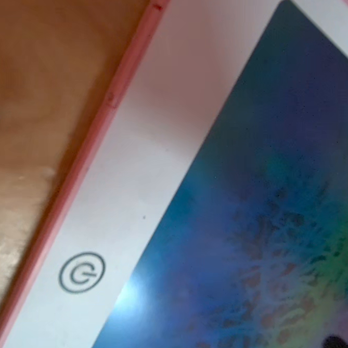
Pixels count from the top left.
[request] Give your best guess for how wide the power symbol at [82, 271] is. Report lengths in metres. Use a full sentence.
[reply] The breadth of the power symbol at [82, 271] is about 0.014 metres.
